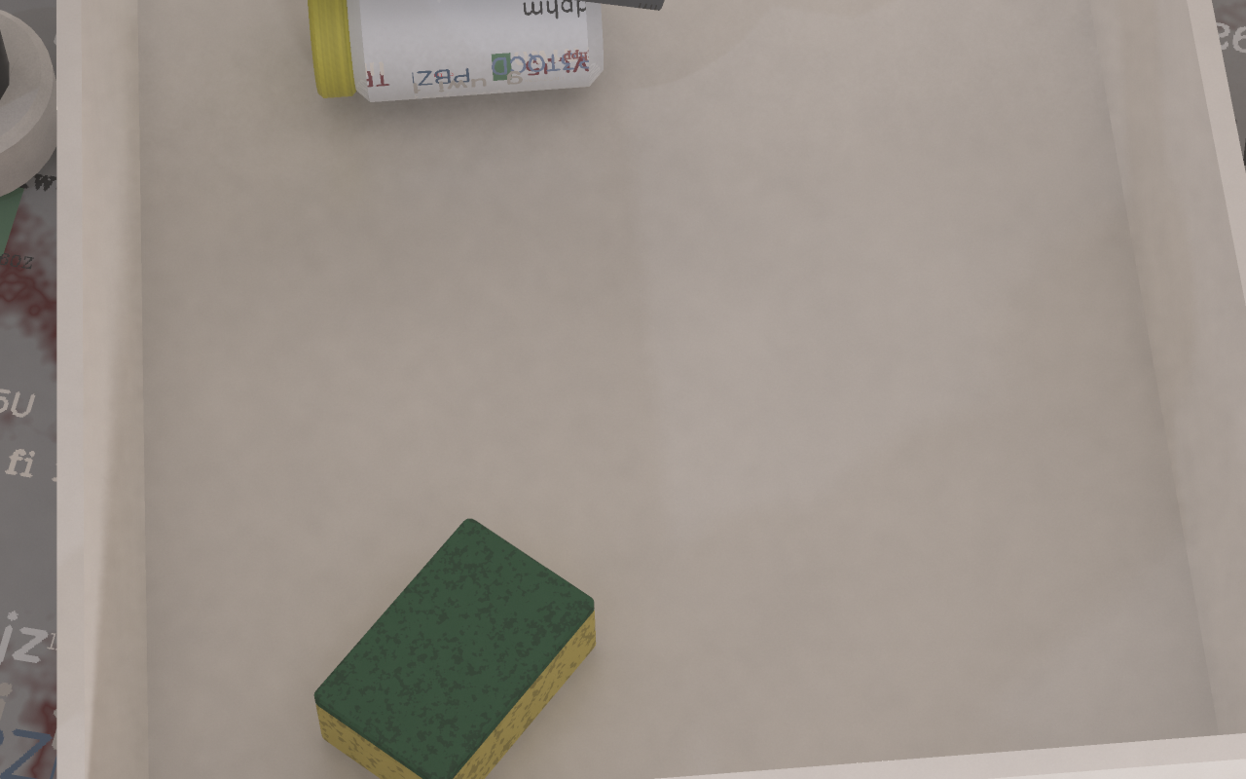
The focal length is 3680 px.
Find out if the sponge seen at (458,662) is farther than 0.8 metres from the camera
yes
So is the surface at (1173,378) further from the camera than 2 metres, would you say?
no
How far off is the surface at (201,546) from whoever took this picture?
I'd say 1.36 metres.
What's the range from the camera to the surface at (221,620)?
I'd say 1.35 metres.
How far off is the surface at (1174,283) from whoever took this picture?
Its depth is about 1.34 metres.
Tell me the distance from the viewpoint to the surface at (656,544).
Close to 1.36 metres.
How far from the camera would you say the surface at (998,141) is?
1.45 metres from the camera.
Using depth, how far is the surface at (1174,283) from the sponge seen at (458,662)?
Just about 0.30 metres.
